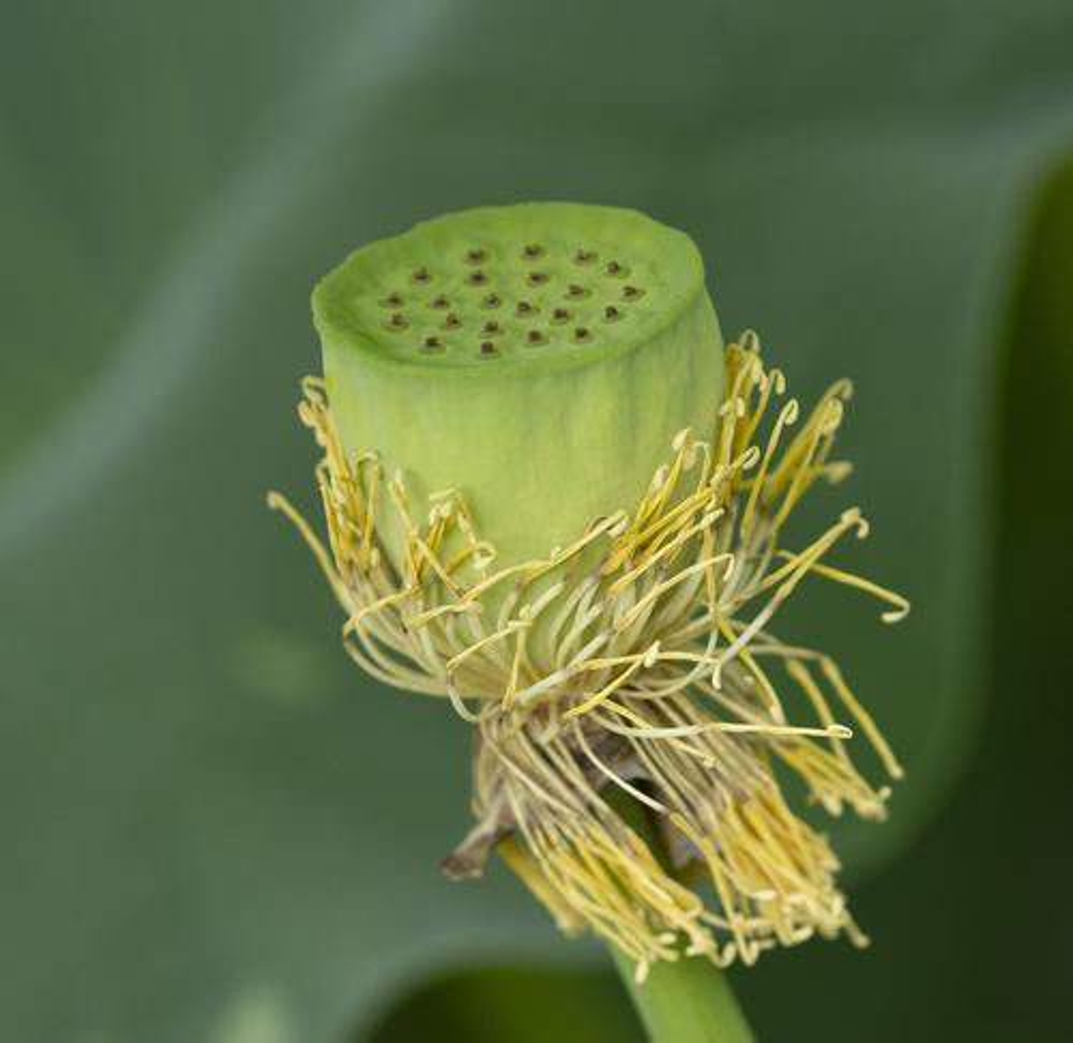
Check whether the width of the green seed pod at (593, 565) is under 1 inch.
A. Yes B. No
B
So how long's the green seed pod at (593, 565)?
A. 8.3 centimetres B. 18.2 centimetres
A
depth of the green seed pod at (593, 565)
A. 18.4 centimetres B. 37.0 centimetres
B
